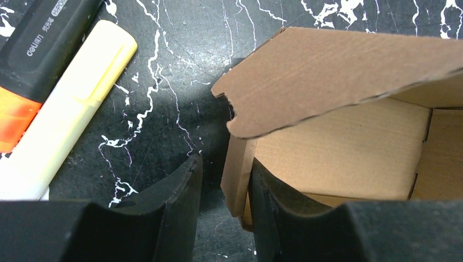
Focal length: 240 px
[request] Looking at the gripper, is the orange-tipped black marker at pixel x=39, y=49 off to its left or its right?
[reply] left
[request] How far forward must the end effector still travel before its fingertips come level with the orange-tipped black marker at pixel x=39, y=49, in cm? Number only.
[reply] 2.9
